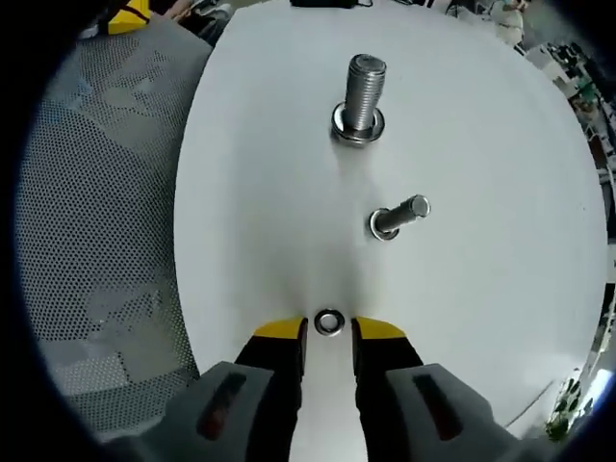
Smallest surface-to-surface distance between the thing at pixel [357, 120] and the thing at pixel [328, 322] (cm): 10.7 centimetres
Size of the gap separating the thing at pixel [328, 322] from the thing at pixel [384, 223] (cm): 5.2 centimetres
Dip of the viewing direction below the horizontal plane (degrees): 83°
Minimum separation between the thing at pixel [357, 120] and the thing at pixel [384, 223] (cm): 4.3 centimetres
